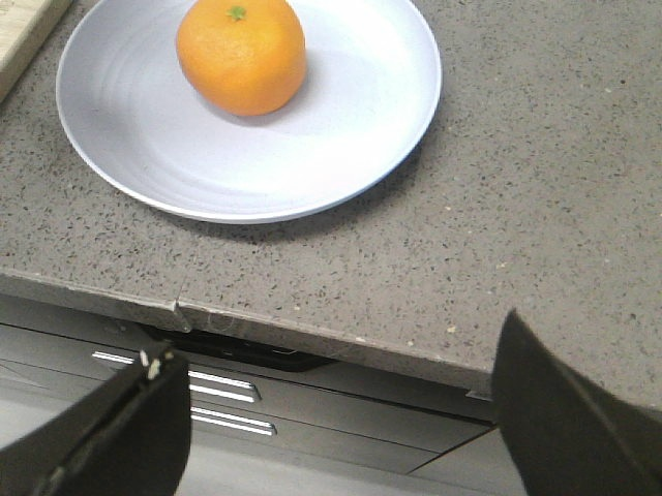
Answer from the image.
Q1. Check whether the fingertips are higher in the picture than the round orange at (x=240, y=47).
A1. No.

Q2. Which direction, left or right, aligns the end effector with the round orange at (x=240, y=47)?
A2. Left, as far as I can tell.

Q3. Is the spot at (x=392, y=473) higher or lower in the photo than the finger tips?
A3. In the photo, the spot at (x=392, y=473) appears lower than the finger tips.

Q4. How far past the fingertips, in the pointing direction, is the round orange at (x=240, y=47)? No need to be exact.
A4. 20 cm more.

